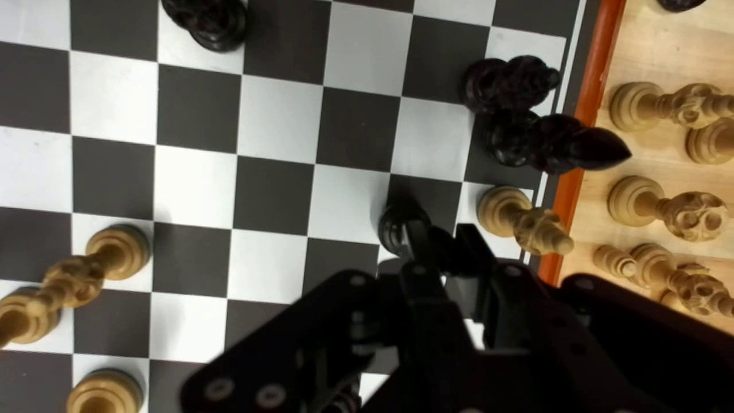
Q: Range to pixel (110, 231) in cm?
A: 21.1
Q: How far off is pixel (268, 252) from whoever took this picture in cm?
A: 22.9
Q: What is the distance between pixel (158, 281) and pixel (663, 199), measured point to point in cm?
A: 27.7
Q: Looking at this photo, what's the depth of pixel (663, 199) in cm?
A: 22.8
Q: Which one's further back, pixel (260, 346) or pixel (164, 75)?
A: pixel (164, 75)
